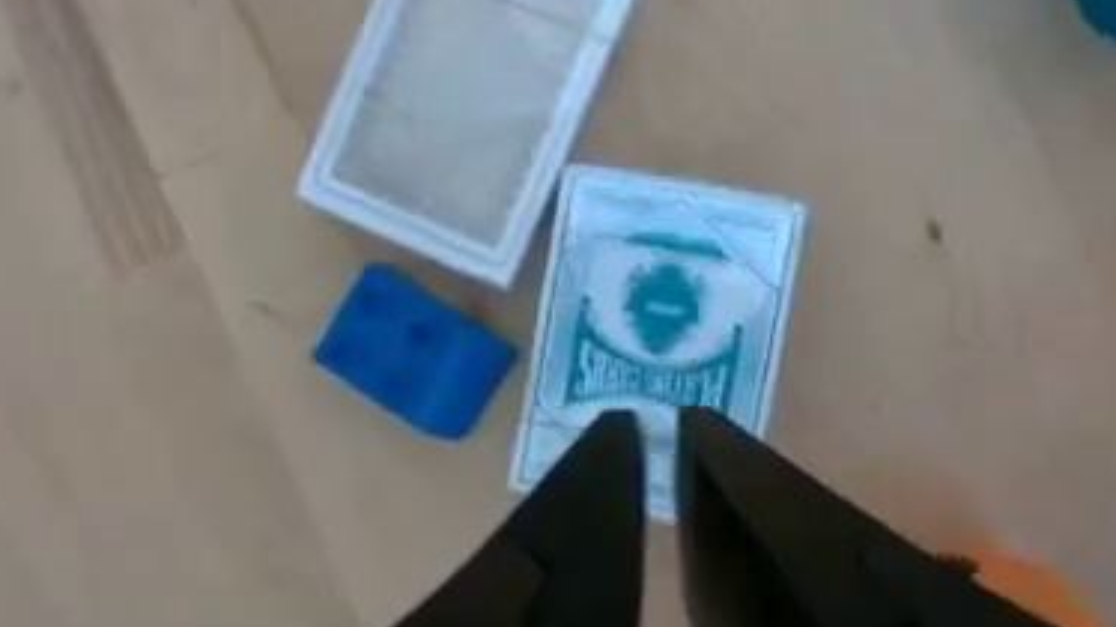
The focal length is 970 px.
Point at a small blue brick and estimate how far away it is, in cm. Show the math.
Location: (413, 347)
Edges: (338, 306), (488, 398)
Apparent size = √((488 − 338)² + (398 − 306)²) = 176 px
Real size ≈ 4.9 cm
Depth = focal length × real size ÷ apparent size = 970 × 4.9 ÷ 176 = 27.0 cm
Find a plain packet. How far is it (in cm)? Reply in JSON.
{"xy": [469, 85], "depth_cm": 26.1}
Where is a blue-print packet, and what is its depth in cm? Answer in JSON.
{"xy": [660, 320], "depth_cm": 25.6}
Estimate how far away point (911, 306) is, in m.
0.27
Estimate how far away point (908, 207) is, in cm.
26.6
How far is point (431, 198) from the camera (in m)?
0.26
